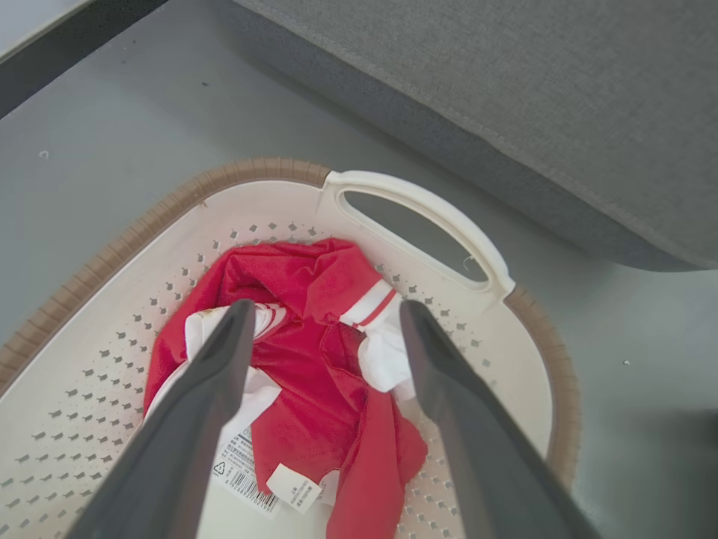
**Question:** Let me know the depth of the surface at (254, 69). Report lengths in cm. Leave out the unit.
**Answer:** 41.0

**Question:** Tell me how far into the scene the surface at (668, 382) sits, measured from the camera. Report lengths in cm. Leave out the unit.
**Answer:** 39.2

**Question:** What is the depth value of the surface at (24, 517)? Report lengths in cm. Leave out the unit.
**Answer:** 17.3

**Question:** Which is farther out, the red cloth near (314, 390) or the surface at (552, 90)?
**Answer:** red cloth near (314, 390)

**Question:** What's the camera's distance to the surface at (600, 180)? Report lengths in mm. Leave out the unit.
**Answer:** 255

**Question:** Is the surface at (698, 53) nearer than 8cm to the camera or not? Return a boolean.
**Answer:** false

